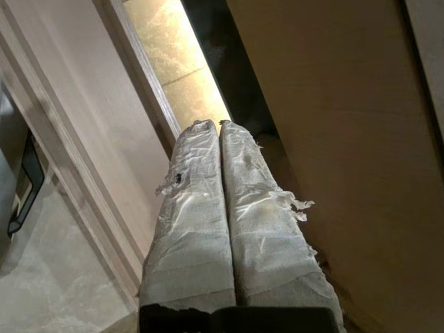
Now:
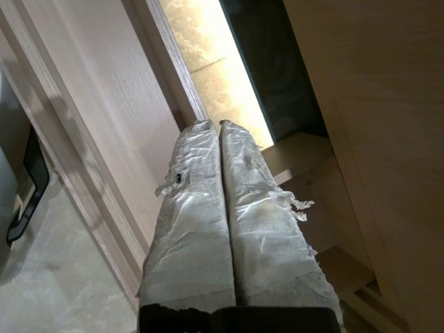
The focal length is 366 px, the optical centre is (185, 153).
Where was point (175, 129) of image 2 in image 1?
[152, 133]
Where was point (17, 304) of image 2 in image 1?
[16, 294]
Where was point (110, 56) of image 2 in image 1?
[95, 72]
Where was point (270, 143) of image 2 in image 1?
hidden
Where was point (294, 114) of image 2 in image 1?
[257, 118]
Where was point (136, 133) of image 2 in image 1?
[118, 137]
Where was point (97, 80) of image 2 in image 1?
[84, 92]
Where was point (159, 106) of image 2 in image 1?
[138, 113]
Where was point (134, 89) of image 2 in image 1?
[116, 99]
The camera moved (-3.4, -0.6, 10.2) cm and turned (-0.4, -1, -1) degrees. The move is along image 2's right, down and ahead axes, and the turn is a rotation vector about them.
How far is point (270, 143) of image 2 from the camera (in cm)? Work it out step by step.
Same point in image 1: hidden, so can't triangulate
Depth ≈ 69.1 cm
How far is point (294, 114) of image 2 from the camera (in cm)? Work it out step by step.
Same point in image 1: (257, 118)
Lens distortion: small
Corrected for the turn = (257, 118) rotated by (0.4, 1, 1) degrees = (264, 117)
Parallax in x = 264 - 294 = -30 px
Pixels from centre = 264 - 185 = 79 px
Depth = (focal length * move right - pixels from centre * move ahead) / parallax = (366 * (-3.4) - 79 * 10.2) / (-30) = (-1244.4 - 805.8) / (-30) = -2050.2 / (-30) = 68.3 cm
